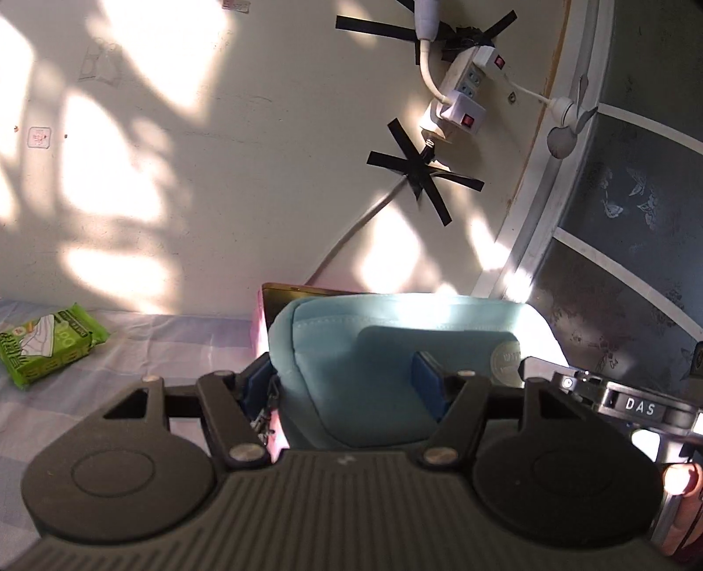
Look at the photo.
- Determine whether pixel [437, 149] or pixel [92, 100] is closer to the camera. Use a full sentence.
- The nearer to the camera, of pixel [437, 149] and pixel [92, 100], is pixel [92, 100].
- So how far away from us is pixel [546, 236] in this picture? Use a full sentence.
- Pixel [546, 236] has a depth from the camera of 54.3 cm.
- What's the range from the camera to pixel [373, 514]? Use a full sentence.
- Seen from the camera, pixel [373, 514] lies at a depth of 4.5 cm.
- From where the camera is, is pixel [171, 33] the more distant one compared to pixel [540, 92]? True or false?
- false
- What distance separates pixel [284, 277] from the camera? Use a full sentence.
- Relative to the camera, pixel [284, 277] sits at a depth of 45.0 cm.
